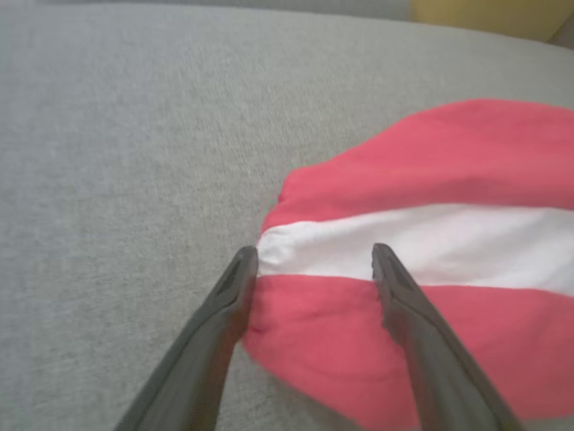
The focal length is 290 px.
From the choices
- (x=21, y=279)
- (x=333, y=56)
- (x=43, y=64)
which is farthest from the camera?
(x=333, y=56)

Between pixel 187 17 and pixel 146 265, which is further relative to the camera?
pixel 187 17

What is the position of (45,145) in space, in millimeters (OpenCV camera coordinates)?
(-119, -35, 151)

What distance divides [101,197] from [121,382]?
81mm

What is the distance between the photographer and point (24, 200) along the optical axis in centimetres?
13.4

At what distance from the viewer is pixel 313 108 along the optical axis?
192 mm

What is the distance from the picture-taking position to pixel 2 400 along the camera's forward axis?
9.8 cm

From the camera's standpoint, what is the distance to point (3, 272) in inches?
4.66

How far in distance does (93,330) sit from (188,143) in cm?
9.8

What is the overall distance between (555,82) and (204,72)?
0.366 m

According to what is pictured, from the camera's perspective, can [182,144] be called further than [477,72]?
No

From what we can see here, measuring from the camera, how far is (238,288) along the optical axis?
0.085 metres

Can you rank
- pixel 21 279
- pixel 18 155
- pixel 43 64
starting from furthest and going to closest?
pixel 43 64
pixel 18 155
pixel 21 279

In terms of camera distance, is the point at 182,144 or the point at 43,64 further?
the point at 43,64

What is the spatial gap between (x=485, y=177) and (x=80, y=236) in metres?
0.165

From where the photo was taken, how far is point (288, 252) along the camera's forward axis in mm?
107

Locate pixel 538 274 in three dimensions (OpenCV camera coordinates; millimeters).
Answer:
(95, 22, 100)

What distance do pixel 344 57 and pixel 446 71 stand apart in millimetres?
98

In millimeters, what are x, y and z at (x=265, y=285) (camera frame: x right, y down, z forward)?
(-7, 25, 104)

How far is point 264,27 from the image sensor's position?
0.819ft

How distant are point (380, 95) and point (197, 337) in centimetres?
20.6

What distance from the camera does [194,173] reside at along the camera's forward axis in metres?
0.153

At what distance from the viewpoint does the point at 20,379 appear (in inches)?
4.01
